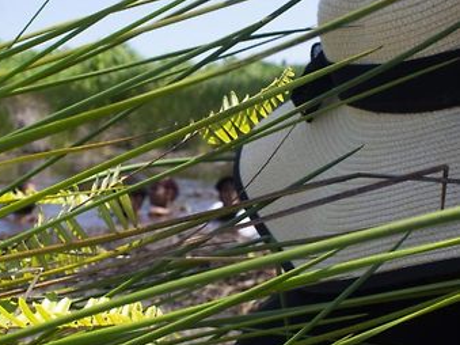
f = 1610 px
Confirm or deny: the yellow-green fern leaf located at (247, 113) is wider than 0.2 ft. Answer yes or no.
no
